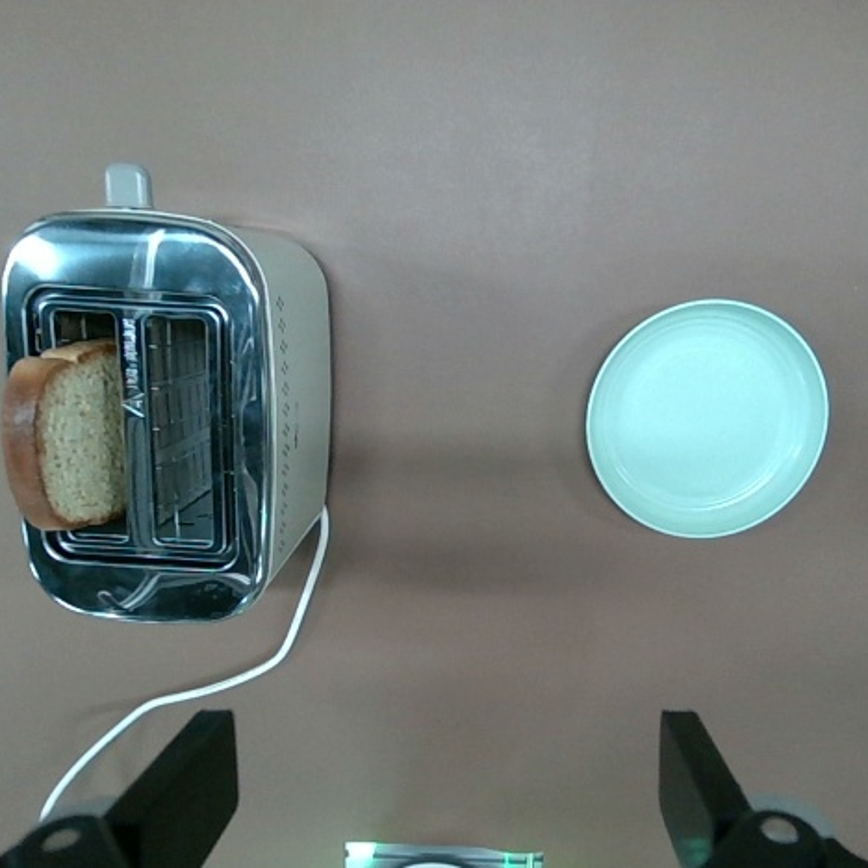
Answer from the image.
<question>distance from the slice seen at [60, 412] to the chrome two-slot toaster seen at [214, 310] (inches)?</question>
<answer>3.9</answer>
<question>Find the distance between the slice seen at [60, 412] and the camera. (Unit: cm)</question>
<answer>39.1</answer>
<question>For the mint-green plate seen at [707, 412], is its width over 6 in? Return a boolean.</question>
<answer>true</answer>
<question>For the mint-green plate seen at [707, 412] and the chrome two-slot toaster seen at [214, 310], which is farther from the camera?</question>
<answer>mint-green plate</answer>
